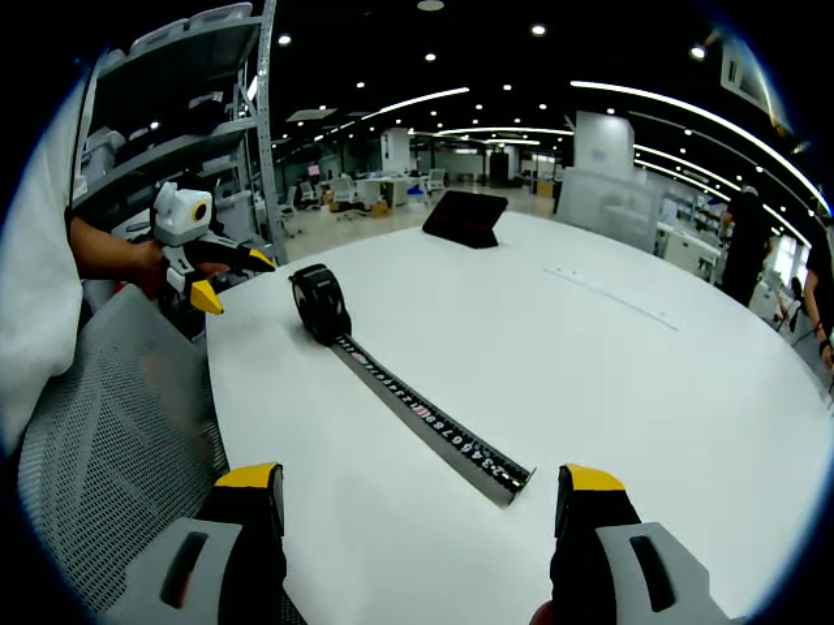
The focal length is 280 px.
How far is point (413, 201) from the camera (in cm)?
468.5
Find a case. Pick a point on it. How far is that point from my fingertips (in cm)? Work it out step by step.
Where the fingertips would meet: pixel (429, 455), depth ≈ 12.5 cm
Case: pixel (316, 297), depth ≈ 29.1 cm
Forward = object depth − fingertip depth = 29.1 − 12.5 = 16.6 cm
Right of the fingertips ≈ -12.2 cm
Down from the fingertips ≈ -9.8 cm
Total distance = √(forward² + right² + down²) = √(16.6² + (-12.2)² + (-9.8)²) = 22.8 cm
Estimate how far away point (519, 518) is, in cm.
14.7
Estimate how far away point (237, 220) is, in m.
0.931
